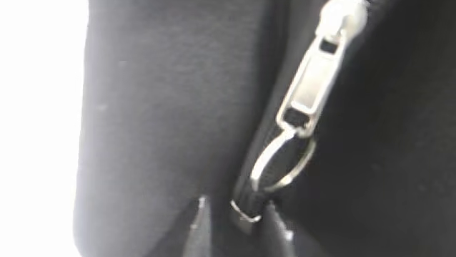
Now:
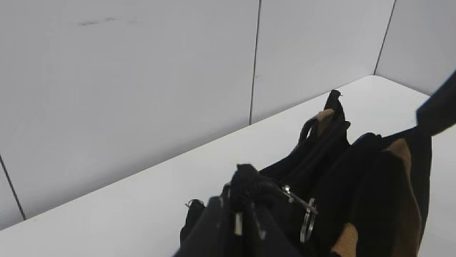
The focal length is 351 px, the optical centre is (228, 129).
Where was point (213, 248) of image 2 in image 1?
on the gripper
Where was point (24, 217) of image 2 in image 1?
out of view
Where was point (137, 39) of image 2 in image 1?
out of view
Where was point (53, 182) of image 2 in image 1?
out of view
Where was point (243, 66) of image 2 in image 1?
out of view
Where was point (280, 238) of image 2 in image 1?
on the gripper
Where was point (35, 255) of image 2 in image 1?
out of view
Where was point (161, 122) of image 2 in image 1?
out of view
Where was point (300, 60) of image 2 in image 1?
out of view
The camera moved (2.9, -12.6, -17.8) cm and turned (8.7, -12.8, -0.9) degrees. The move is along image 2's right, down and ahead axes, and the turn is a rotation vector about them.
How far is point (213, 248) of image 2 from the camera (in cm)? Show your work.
In image 1: it moves with the camera, so can't triangulate
Depth by eye: about 8.4 cm
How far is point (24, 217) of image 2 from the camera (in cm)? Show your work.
In image 1: out of view, so can't triangulate
Depth by eye: about 46.6 cm
